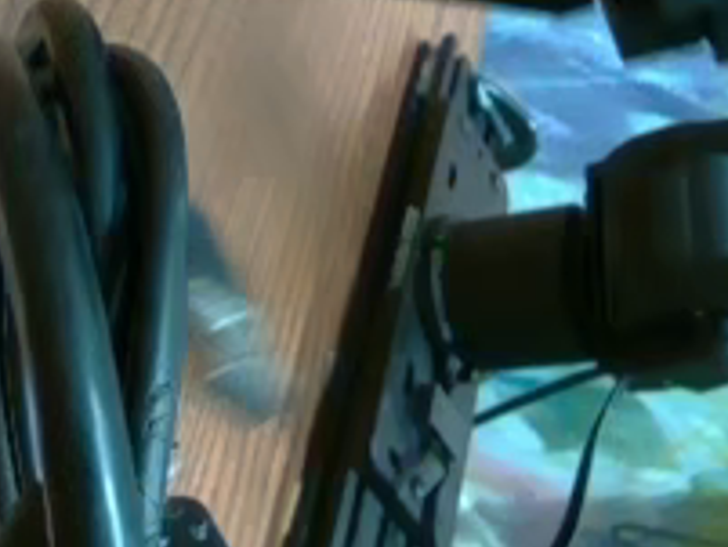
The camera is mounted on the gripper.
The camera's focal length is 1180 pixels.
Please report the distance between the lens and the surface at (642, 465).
It's roughly 161.4 centimetres from the lens.
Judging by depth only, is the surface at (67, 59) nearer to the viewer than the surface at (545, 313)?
yep
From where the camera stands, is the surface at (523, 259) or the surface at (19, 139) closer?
The surface at (19, 139), it seems.
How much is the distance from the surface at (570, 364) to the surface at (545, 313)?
Best guess: 2.5 centimetres.
